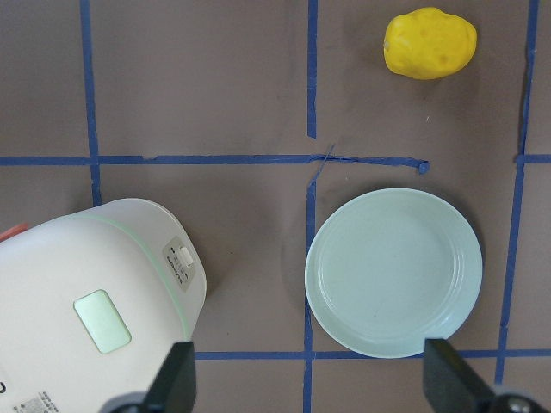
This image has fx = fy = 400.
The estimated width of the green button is 1.0 inches.
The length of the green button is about 1.7 inches.
